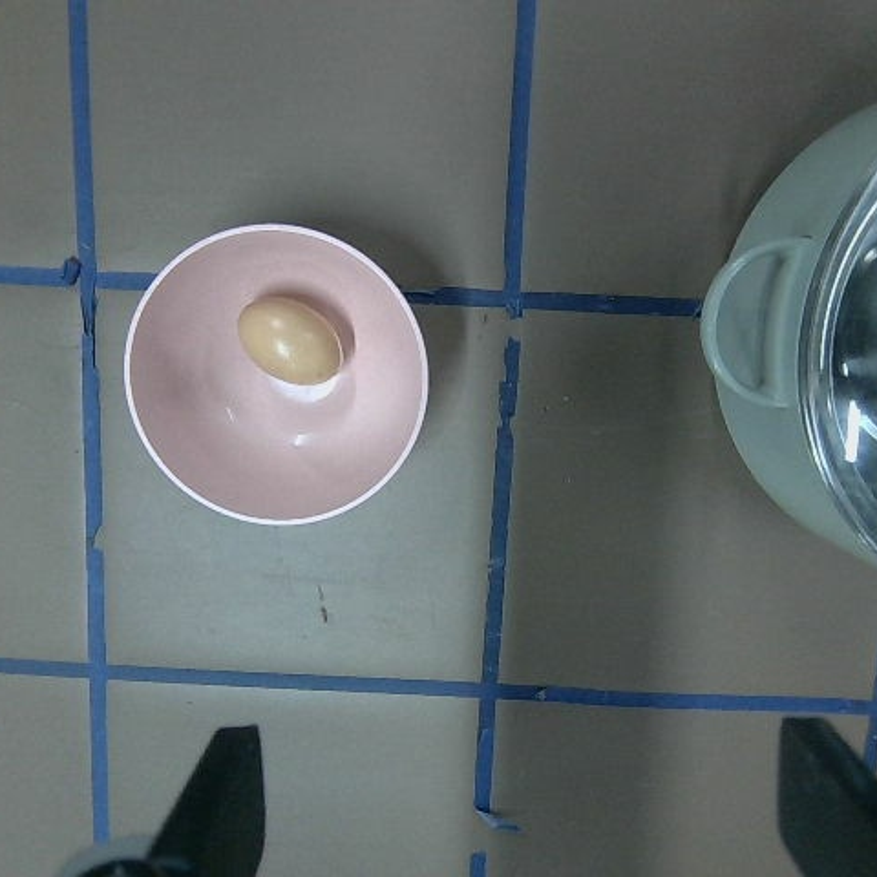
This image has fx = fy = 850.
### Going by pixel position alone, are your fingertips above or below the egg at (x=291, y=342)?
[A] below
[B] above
[A]

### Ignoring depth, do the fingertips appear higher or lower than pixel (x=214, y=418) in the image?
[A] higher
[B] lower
[B]

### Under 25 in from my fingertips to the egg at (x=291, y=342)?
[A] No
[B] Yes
[B]

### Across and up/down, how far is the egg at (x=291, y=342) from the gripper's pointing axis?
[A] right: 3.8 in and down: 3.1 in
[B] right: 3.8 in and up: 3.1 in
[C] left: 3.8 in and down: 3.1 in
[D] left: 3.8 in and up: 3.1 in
[D]

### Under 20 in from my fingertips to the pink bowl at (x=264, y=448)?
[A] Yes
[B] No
[A]

